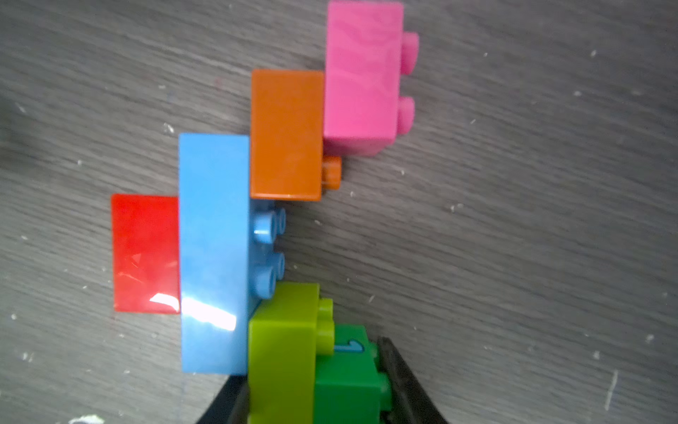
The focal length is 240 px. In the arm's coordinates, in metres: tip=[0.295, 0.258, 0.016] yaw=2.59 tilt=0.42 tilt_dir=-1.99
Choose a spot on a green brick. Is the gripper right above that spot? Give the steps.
Green brick: at (351, 387)
Spot straight below the gripper: (331, 349)
Error right in the image ≈ 0.007 m
Error up in the image ≈ 0.009 m, ignoring height (the point only appears below the landing spot because of the viewpoint)
Image right, in the arm's axes = (cos(yaw), sin(yaw)) = (cos(2.59), sin(2.59)) = (-0.852, 0.524)
Image up, in the arm's axes = (-sin(yaw), cos(yaw)) = (-0.524, -0.852)
Move = error right × image right + error up × image up = 0.007 × (-0.852, 0.524) + 0.009 × (-0.524, -0.852) = (-0.011, -0.004) m
Goal = tip + move = (0.295, 0.258) + (-0.011, -0.004) = (0.284, 0.254) m
Length of the move = √((-0.011)² + (-0.004)²) = 0.012 m
Lined up (within 0.02 m)? 0.012 < 0.02, so yes
